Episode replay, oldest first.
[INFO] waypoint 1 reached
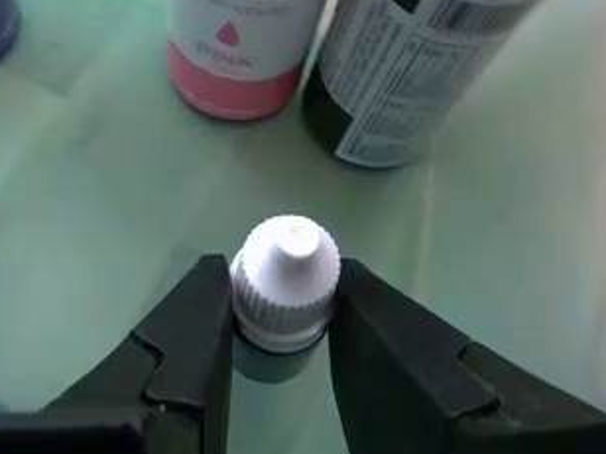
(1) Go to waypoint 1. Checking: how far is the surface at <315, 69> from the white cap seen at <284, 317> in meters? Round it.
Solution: 0.08
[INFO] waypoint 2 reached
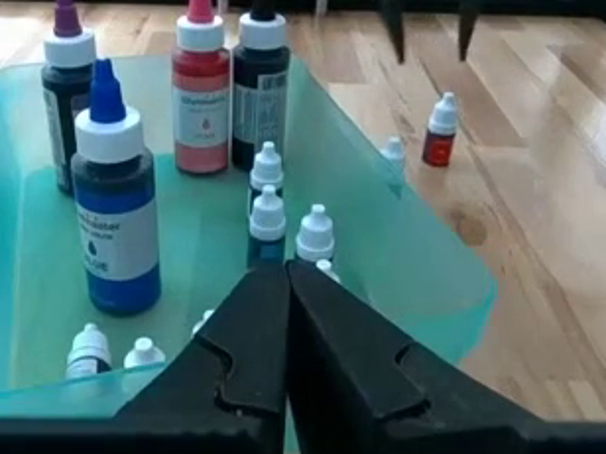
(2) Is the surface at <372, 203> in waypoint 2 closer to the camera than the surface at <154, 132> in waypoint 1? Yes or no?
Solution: no
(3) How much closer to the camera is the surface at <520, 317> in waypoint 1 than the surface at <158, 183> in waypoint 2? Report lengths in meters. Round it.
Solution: 0.23
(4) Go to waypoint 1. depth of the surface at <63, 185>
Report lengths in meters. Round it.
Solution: 0.15
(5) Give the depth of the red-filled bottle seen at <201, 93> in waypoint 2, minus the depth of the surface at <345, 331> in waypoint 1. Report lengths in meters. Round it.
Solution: 0.27
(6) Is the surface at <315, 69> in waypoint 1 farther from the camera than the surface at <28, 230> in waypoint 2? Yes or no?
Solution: no
